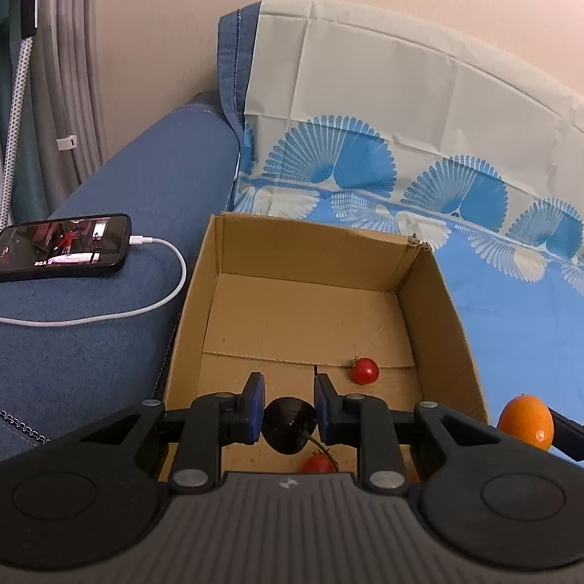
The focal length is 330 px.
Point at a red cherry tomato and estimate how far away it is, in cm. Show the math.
Pixel: (365, 371)
Edge pixels: (363, 385), (367, 357)
Apparent size = sqrt((367 - 363)^2 + (385 - 357)^2) = 28 px
True size: about 3.3 cm
Distance = focal length * true size / apparent size = 330 * 3.3 / 28 = 38.9 cm
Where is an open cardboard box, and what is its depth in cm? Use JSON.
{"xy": [447, 310], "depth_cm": 35.7}
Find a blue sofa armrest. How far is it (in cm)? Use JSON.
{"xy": [98, 351], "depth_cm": 24.0}
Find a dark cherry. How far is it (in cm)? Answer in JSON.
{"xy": [289, 425], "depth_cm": 13.0}
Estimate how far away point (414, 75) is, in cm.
51.1
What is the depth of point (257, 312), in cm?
42.8
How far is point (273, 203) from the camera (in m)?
0.655
